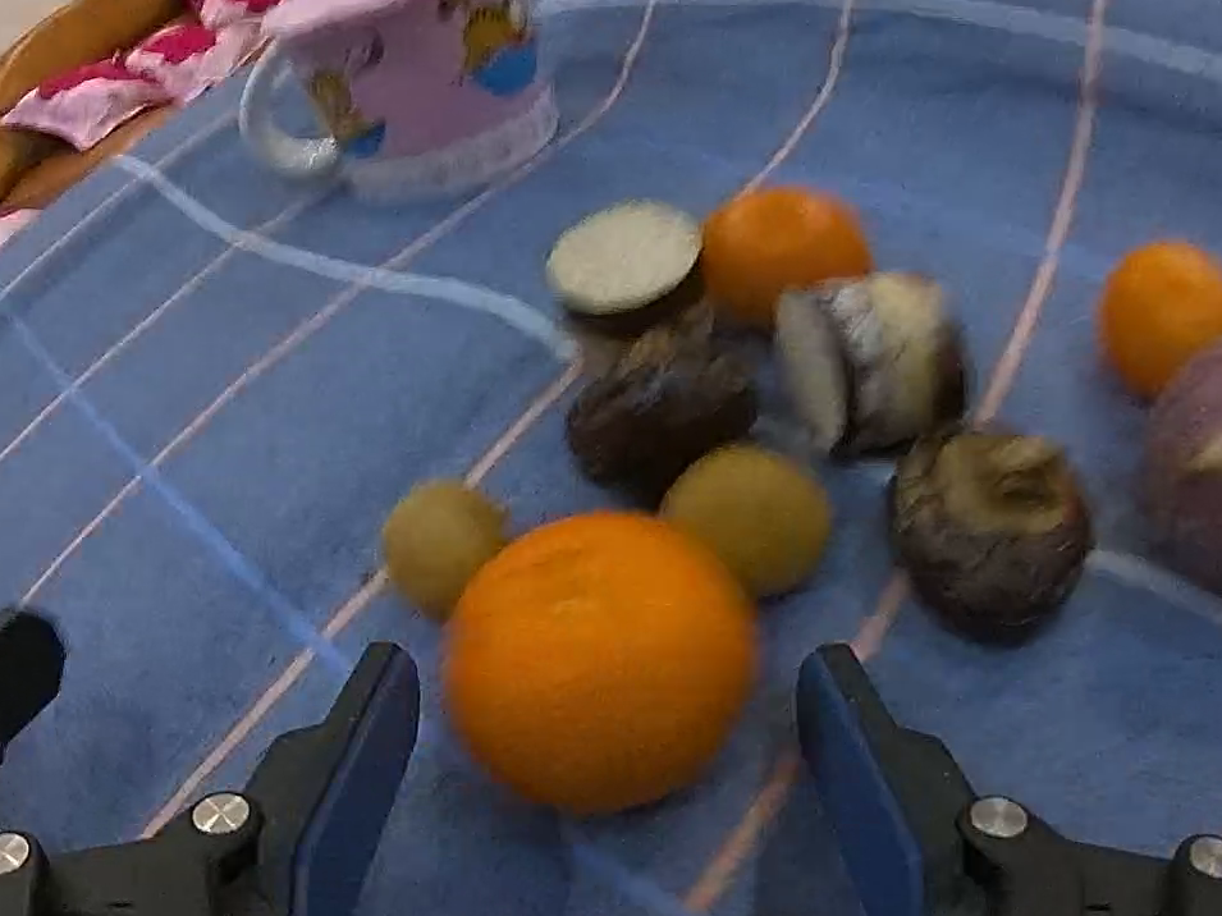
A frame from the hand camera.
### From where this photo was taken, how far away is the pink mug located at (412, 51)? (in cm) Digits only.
22.6

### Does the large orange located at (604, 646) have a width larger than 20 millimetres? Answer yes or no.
Yes.

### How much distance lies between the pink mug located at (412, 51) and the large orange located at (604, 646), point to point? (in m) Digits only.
0.209

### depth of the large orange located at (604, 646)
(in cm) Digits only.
10.1

